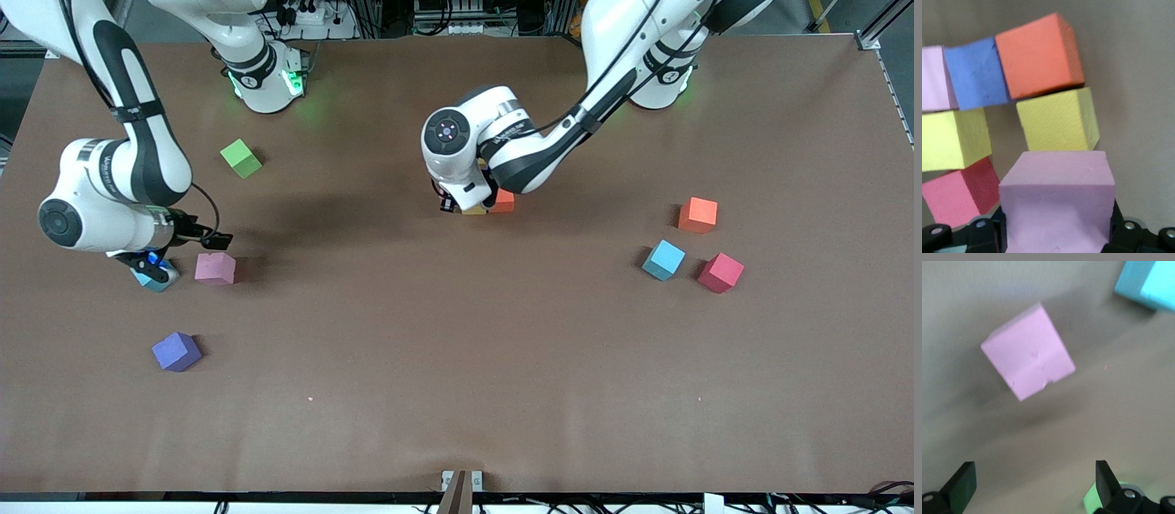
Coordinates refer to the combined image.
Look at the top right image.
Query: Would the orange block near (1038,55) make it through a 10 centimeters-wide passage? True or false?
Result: True
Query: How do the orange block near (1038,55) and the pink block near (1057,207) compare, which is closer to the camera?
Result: pink block
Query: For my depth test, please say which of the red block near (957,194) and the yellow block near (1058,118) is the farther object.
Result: red block
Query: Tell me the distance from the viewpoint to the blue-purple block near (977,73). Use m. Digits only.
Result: 0.218
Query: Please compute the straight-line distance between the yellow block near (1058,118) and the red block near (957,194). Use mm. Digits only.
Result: 152
